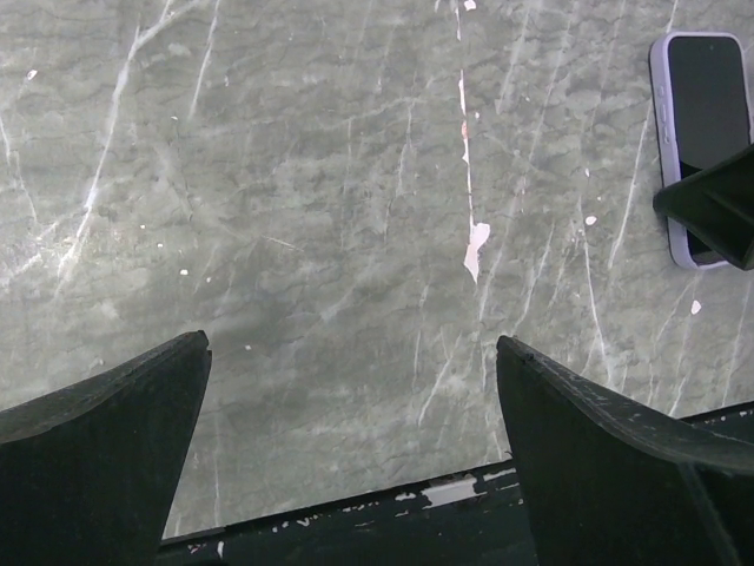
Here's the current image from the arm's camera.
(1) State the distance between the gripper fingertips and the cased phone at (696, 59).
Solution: Roughly 12.8in.
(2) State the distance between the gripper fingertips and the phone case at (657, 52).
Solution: Roughly 12.0in.
